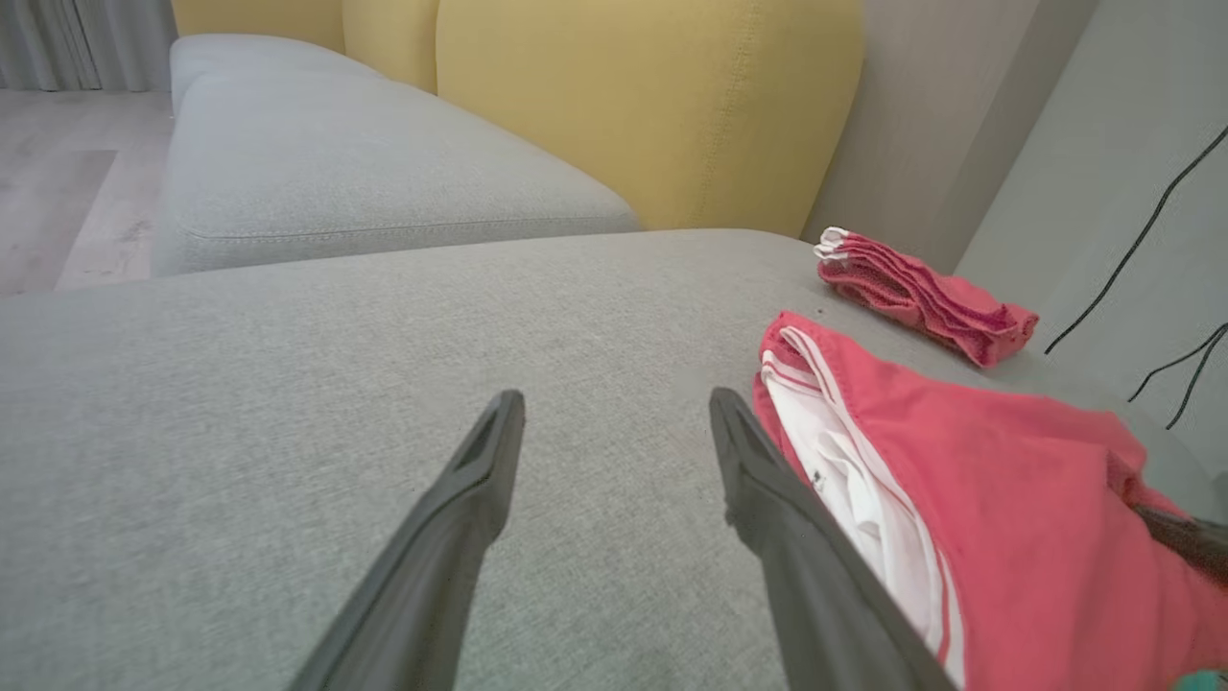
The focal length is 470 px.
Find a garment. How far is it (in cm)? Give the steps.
Position in the image: (885, 279)
Opposite edges: (907, 324), (933, 270)
Span in the image = sqrt((933 - 907)^2 + (324 - 270)^2) = 60 px
Real span: about 4.2 cm
Depth = focal length * real span / span in the image = 470 * 4.2 / 60 = 32.9 cm
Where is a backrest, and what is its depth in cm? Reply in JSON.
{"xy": [684, 94], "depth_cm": 63.9}
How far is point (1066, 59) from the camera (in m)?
0.633
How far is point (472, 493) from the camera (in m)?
0.077
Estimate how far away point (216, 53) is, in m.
1.224
